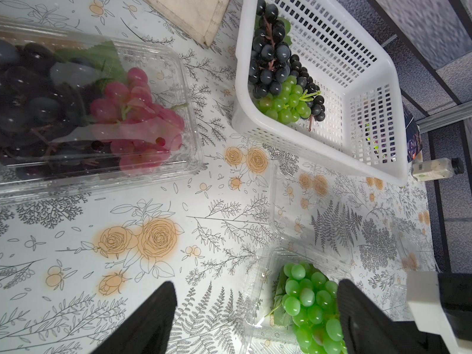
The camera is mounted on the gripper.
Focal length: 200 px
> Please report the up or down distance, in the wrist camera image, between the gripper's pointing line and the container near (84,144). Use cm. Say it as you would aloud.
Up four centimetres
> How much space is there between your fingertips and the white perforated plastic basket near (356,143)? Use cm. Say it as you would aloud.
Forty-one centimetres
> Compared with the jaws, is the container near (84,144) on the left or the right?
Left
> How far past the fingertips, in the pointing direction, is the container near (84,144)? Use cm. Say it as you would aloud.
Ten centimetres
